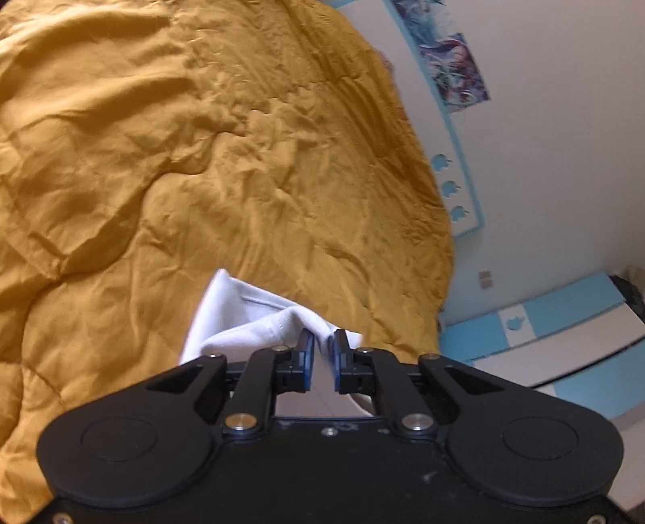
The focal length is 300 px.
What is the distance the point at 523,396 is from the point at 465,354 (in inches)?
88.48

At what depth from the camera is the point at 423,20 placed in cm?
114.8

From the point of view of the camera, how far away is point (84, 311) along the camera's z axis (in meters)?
0.12

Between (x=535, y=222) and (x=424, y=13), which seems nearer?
(x=424, y=13)

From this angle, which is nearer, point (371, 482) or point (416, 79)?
point (371, 482)

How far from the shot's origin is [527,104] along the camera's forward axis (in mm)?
1283

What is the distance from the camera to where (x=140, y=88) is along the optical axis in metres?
0.18

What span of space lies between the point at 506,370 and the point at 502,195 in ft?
3.80

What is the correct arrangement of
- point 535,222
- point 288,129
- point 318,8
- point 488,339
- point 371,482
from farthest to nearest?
point 488,339 > point 535,222 > point 318,8 > point 288,129 > point 371,482

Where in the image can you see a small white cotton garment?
(242,318)

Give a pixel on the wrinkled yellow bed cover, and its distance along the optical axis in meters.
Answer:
(202,161), 0.247 meters

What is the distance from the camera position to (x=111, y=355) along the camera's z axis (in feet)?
0.43

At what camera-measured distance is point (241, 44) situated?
1.333 ft

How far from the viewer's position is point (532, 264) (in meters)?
1.86

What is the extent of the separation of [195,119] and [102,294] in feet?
0.63

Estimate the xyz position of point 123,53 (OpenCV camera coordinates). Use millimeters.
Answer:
(-182, -182, 166)

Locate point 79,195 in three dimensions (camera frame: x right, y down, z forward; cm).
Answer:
(-14.7, -3.8, 12.6)

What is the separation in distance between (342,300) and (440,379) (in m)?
0.34

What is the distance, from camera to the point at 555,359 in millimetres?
1507
